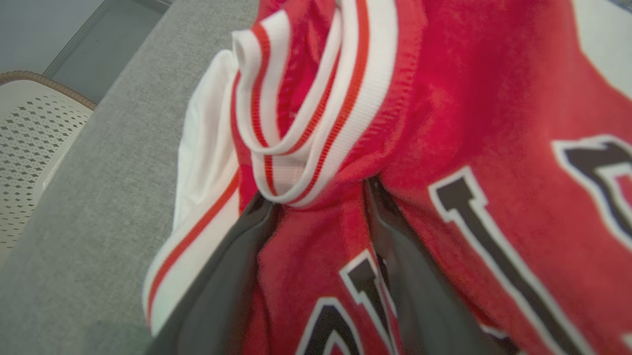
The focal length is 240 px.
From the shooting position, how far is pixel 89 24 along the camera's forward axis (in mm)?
423

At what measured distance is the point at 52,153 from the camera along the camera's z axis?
423 mm

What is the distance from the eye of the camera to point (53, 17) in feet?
1.168

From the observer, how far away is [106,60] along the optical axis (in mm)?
436

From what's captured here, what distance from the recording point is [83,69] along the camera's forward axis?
0.437 m

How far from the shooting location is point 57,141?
421 millimetres

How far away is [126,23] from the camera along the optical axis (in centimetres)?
44.7

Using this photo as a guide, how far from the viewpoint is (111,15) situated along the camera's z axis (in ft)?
1.454

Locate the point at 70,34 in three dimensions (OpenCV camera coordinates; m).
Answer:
(-0.429, -0.237, 0.398)

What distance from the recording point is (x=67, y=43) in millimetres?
402
